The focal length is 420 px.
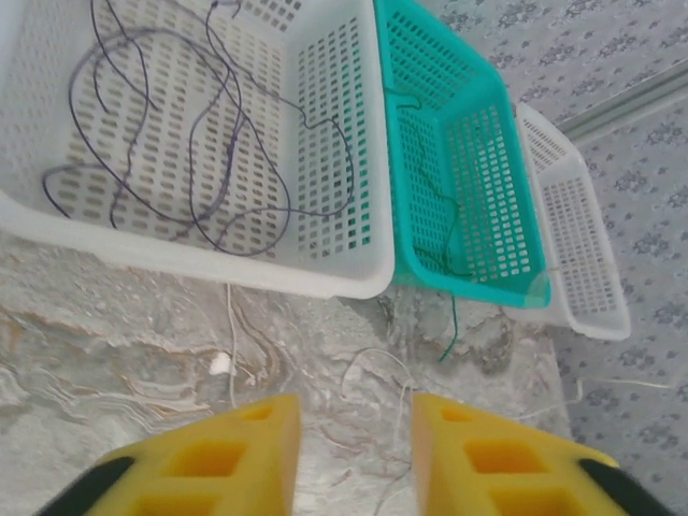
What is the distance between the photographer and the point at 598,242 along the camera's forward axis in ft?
2.392

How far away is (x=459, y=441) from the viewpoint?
0.069 metres

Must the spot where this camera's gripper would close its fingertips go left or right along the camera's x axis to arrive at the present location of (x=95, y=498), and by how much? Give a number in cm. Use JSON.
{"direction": "left", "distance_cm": 3.5}

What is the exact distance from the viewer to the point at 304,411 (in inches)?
14.24

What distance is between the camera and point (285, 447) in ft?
0.252

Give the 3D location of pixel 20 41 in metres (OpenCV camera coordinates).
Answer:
(-0.171, -0.113, 0.217)

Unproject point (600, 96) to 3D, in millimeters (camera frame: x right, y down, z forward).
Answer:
(433, -280, 720)

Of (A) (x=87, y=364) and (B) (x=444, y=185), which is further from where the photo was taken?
(B) (x=444, y=185)

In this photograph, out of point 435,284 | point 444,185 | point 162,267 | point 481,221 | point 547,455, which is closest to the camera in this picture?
point 547,455

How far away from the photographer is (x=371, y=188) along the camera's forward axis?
35.1 centimetres

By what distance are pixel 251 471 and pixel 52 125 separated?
0.323 metres

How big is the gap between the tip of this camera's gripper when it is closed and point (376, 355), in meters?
0.349

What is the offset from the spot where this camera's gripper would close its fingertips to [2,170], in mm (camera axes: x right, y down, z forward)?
(-183, -81, 125)

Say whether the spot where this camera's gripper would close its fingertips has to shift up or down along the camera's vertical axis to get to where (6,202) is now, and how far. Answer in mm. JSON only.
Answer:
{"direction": "up", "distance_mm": 59}

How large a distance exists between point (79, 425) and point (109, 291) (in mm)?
86

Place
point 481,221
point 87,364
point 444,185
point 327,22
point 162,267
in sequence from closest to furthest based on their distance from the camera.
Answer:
point 162,267
point 87,364
point 327,22
point 481,221
point 444,185

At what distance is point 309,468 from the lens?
1.143 feet

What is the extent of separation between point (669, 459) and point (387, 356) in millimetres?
501

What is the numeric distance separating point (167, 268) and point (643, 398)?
734mm

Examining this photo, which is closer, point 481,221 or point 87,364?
point 87,364

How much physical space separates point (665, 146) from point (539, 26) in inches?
12.40

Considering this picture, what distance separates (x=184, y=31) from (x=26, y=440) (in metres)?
0.347

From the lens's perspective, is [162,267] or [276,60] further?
[276,60]

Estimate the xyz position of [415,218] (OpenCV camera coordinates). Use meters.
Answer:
(0.085, -0.051, 0.542)

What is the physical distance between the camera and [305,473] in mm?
346

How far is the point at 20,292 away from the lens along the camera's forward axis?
257mm

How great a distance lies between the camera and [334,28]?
441 millimetres
